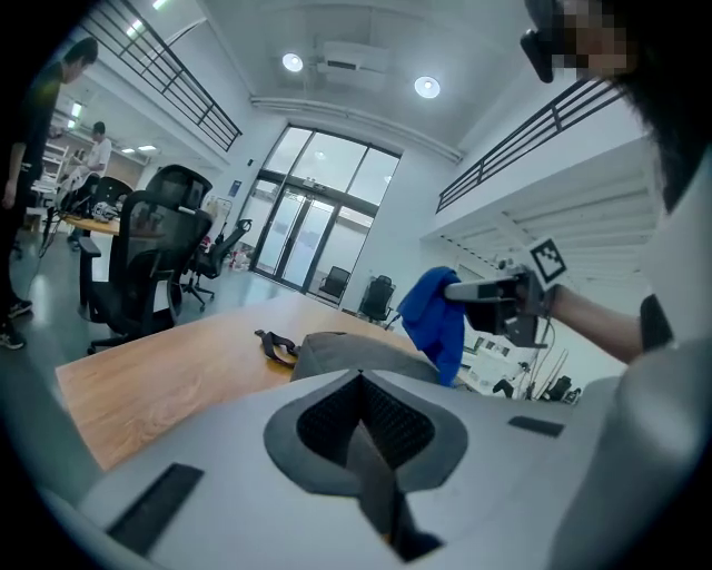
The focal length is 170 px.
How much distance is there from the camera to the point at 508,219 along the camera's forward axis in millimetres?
1877

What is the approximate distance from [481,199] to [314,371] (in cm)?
264.0

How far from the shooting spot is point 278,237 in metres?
4.01

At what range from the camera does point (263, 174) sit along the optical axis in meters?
3.84

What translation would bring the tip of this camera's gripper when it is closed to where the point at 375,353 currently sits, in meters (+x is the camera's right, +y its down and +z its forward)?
(0.018, 0.049, 0.138)

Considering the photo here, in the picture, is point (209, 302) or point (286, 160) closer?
point (209, 302)

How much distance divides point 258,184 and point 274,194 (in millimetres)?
681

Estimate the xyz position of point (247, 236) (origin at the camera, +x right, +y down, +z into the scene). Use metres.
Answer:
(-3.006, -1.359, 3.971)

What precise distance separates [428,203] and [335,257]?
8.860 feet

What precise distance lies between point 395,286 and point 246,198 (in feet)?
15.32

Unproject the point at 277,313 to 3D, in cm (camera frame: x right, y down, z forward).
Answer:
(-30.2, 10.0, 58.7)

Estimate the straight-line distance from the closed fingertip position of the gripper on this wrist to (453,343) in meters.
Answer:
0.18

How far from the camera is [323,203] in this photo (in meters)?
4.00

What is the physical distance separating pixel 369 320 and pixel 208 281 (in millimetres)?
3048

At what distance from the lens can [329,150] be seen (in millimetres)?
3895

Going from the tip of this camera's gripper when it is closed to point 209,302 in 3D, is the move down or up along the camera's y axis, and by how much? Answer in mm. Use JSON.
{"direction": "down", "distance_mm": 140}

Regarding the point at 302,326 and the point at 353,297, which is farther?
the point at 353,297

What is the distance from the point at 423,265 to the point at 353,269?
65.76 inches

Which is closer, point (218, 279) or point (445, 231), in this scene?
point (218, 279)

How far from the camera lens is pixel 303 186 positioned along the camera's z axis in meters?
3.86

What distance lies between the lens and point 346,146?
3893 mm

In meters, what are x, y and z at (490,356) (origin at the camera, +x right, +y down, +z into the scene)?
(3.180, 1.701, 3.294)

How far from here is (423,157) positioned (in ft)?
12.00

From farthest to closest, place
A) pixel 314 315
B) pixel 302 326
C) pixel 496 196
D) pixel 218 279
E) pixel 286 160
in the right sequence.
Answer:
pixel 286 160 → pixel 218 279 → pixel 496 196 → pixel 314 315 → pixel 302 326

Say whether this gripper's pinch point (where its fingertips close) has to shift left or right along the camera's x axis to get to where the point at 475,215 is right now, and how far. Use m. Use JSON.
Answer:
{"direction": "right", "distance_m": 1.641}

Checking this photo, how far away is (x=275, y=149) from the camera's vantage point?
12.611 ft

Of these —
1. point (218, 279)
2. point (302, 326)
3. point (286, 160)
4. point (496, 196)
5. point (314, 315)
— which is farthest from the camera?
point (286, 160)
